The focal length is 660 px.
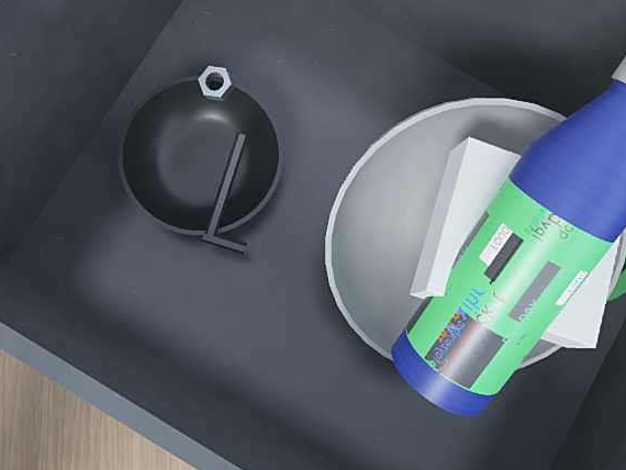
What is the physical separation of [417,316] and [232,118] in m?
0.207

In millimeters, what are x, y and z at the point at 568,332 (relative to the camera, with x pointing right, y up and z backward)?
(124, -47, -324)

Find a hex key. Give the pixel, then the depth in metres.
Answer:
[222,200], 0.419 metres

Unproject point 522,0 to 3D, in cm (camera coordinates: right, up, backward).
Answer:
(11.7, 13.1, -37.1)

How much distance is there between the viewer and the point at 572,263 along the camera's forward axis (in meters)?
0.289

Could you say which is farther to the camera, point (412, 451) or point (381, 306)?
point (412, 451)

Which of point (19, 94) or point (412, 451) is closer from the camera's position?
point (19, 94)

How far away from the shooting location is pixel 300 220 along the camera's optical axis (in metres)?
0.459

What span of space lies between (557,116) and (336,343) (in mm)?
205

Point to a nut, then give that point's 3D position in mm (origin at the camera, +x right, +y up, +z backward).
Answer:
(210,76), at (-67, 104, -436)

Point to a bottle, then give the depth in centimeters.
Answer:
(536, 244), 28.8 centimeters

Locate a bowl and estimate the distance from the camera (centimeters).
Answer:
(194,154), 45.9 centimeters

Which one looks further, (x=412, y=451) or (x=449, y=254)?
(x=412, y=451)

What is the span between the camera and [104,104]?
455mm

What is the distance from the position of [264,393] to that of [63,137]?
211mm

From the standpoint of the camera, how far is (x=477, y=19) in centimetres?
41.0

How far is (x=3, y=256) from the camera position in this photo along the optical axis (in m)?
0.439

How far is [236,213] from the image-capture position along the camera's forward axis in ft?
1.448

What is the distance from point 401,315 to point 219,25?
0.245m

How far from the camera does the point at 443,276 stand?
31.8 centimetres

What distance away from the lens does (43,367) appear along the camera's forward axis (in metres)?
0.277
